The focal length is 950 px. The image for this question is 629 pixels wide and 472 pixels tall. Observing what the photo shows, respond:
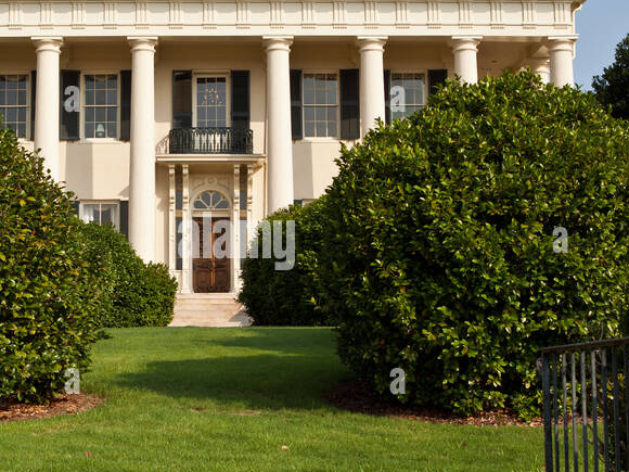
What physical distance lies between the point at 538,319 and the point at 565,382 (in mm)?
5342

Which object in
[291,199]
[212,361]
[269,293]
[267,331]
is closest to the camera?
[212,361]

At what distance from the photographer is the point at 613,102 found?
2974 cm

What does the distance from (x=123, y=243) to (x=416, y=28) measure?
48.1 ft

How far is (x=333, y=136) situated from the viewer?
3473cm

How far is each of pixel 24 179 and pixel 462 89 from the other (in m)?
5.67

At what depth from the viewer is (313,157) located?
34.2 metres

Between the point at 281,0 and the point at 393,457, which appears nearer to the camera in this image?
the point at 393,457

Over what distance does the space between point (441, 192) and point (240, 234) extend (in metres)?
23.1

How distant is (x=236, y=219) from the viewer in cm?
3379

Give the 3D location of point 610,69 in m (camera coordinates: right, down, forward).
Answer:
(9.11, -5.11, 30.65)

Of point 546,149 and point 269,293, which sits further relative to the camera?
point 269,293

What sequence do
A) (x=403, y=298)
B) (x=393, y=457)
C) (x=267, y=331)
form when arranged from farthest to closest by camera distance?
(x=267, y=331)
(x=403, y=298)
(x=393, y=457)

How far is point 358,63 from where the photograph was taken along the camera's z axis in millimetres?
34892

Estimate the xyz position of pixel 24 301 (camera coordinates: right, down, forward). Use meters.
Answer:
(-3.43, 0.76, 10.94)

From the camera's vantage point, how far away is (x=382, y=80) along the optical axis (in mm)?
33969

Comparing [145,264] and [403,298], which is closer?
[403,298]

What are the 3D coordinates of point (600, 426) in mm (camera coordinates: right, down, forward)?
(1733, 1167, 5882)

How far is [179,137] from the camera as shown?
3408 cm

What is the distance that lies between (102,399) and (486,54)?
28.2 metres

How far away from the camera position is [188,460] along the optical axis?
8.56m

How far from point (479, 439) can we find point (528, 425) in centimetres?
105

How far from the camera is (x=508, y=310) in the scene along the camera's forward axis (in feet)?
34.7
